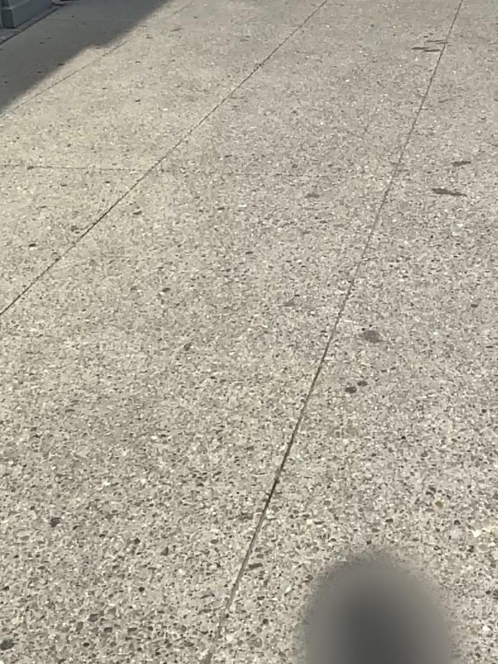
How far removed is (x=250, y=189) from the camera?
4621 mm

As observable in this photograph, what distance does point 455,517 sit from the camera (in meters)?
2.53

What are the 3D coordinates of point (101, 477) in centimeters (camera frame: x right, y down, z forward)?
(-37, 37, 276)

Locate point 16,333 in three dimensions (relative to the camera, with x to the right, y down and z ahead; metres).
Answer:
(-0.76, 0.00, 3.56)

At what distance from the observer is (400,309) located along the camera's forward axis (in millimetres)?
3535

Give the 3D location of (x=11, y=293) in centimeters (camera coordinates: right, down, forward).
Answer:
(-84, -14, 385)

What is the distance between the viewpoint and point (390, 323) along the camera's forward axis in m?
3.44

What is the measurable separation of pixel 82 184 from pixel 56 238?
61 centimetres

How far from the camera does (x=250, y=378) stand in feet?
10.5

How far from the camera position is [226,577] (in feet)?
7.86

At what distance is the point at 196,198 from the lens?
15.0 ft

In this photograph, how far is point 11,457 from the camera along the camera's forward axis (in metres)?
2.88

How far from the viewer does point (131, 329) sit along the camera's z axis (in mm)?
3530
